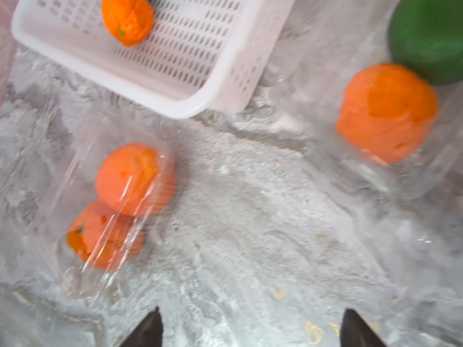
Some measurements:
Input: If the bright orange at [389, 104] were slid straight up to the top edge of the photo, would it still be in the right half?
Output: yes
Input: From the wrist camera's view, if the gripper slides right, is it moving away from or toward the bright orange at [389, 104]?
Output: toward
